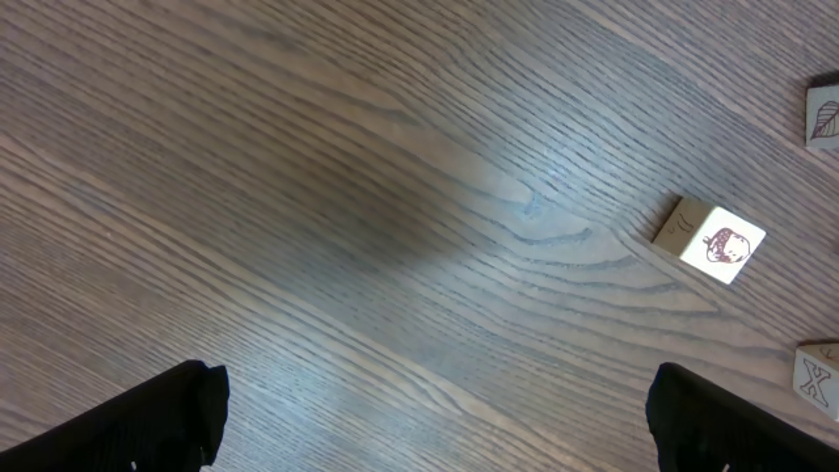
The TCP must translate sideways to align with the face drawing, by 15.1 cm right.
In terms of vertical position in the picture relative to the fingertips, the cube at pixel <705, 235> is further up.
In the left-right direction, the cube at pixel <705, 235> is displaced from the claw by 13.9 cm right.
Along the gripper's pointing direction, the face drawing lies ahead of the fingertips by 11.2 cm.
